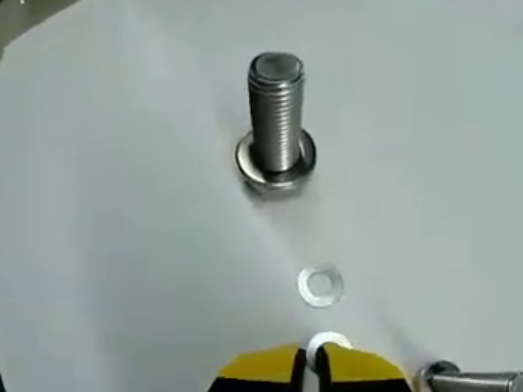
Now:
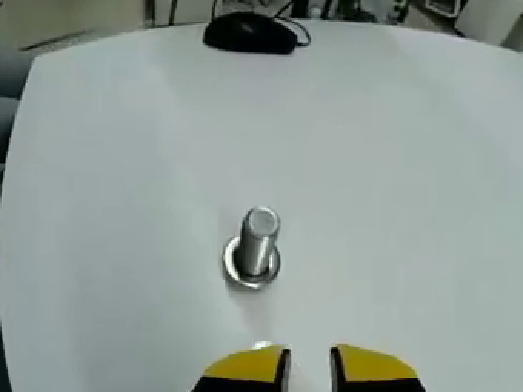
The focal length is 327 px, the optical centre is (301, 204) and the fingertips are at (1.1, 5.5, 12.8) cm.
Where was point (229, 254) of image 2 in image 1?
[245, 152]
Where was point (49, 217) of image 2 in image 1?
[31, 180]
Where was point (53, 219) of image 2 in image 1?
[34, 181]
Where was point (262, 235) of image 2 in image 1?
[279, 82]
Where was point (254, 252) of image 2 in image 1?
[275, 133]
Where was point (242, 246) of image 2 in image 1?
[258, 135]
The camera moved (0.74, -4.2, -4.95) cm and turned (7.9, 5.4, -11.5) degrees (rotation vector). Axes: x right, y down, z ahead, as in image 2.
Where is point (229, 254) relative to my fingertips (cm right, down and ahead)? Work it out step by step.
Match in image 1: (245, 152)
Lens distortion: small
With the camera's turn undone = (245, 152) rotated by (-7.9, -5.4, 11.5) degrees = (221, 183)
Disparity in y = 183 − 254 = -71 px
Pixels from centre = 183 − 204 = -21 px
Depth = (focal length × move down − pixels from centre × move ahead) ÷ disparity = (327 × (-4.2) − (-21) × (-4.95)) ÷ (-71) = (-1373.4 − 103.95) ÷ (-71) = -1477.35 ÷ (-71) = 20.8 cm
Right of the camera = (x − centre x) × depth ÷ focal length = (229 − 301) × 20.8 ÷ 327 = -4.6 cm
Down from the camera = (y − centre y) × depth ÷ focal length = (254 − 204) × 20.8 ÷ 327 = 3.2 cm
From the fingertips = (right, down, depth) − fingertips = (-4.6, 3.2, 20.8) − (1.1, 5.5, 12.8) = (-5.7, -2.3, 8.0) cm
Would closing now pinch that exact spot? no
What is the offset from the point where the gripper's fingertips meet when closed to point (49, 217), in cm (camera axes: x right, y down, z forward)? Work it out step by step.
Match in image 1: (31, 180)
Lens distortion: too large to triangulate
Estimated depth ≈ 19.3 cm
Right of the camera ≈ -19.1 cm
Down from the camera ≈ 1.0 cm
From the fingertips = (right, down, depth) − fingertips = (-19.1, 1.0, 19.3) − (1.1, 5.5, 12.8) = (-20.2, -4.5, 6.5) cm
Would closing now pinch that exact spot? no
